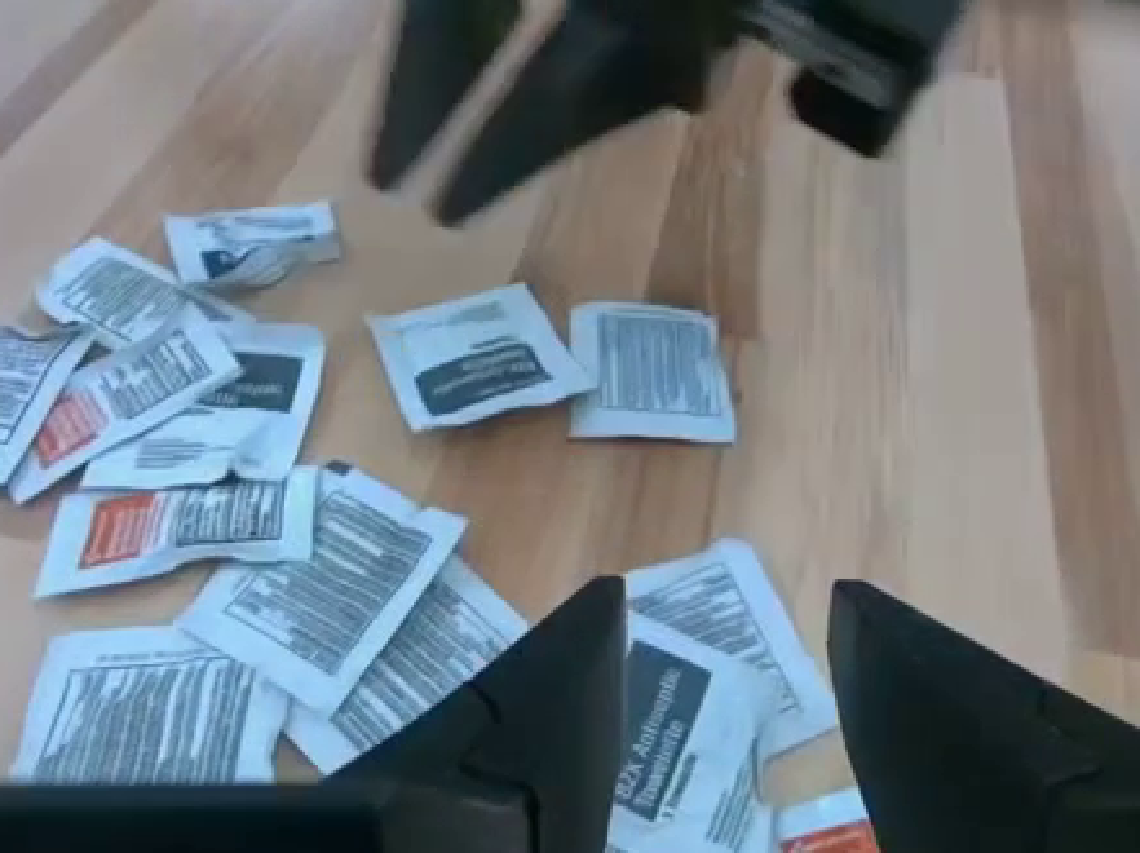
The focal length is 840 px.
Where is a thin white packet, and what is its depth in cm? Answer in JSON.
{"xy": [151, 712], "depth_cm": 17.8}
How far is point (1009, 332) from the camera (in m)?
0.28
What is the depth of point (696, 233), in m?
0.29
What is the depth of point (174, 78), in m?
0.31
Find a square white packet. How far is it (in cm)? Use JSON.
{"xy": [127, 533], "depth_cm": 20.3}
